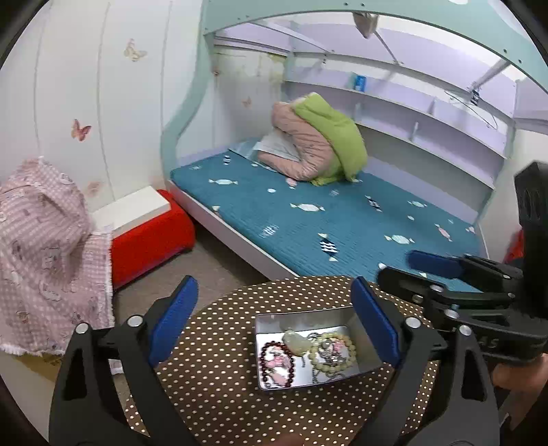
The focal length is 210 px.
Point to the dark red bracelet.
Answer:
[274,360]

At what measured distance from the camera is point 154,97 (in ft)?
3.040

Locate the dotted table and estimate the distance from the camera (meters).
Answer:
(223,394), 0.192 meters

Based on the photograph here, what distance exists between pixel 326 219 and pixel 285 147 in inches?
23.14

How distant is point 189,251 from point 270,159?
2.674 feet

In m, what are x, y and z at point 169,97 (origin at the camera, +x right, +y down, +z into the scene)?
(-0.639, -0.748, 0.999)

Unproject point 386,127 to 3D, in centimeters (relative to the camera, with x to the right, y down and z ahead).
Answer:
(82.1, -68.0, 126.3)

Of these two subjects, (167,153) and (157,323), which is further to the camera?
(167,153)

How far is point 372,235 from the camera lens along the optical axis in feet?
3.044

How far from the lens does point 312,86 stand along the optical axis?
1482 mm

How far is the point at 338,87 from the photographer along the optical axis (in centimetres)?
129.5

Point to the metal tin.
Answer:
(368, 343)

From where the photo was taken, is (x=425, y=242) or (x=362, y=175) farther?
(x=362, y=175)

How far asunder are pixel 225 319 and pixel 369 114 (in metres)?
1.590

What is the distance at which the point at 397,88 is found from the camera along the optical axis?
1.097 metres

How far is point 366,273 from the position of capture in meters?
0.737

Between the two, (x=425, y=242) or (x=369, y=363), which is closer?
(x=369, y=363)

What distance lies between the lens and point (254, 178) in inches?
49.93

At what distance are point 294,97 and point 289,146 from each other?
71.5 cm

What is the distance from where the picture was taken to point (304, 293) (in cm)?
33.5

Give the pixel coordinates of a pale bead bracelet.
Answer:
(334, 353)
